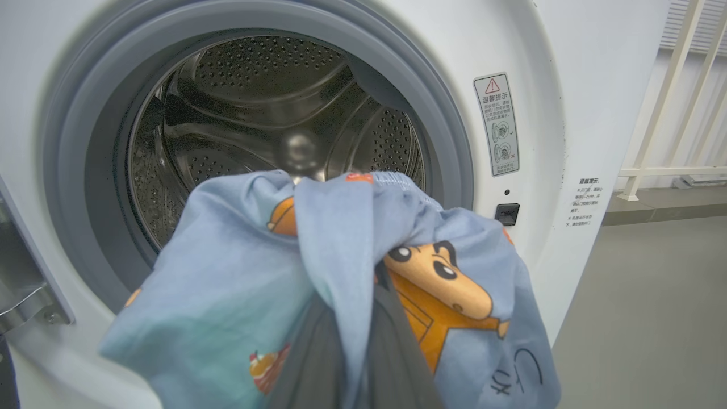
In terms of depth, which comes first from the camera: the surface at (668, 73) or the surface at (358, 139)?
The surface at (358, 139)
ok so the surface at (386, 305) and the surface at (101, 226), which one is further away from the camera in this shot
The surface at (101, 226)
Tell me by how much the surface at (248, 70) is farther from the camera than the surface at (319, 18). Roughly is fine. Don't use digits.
Two hundred ninety-five millimetres
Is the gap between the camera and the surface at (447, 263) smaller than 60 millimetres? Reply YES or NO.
NO
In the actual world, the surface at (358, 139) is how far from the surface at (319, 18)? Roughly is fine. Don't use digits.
Three hundred fifty-five millimetres
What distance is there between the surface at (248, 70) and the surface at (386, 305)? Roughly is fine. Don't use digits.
Four hundred ninety-seven millimetres
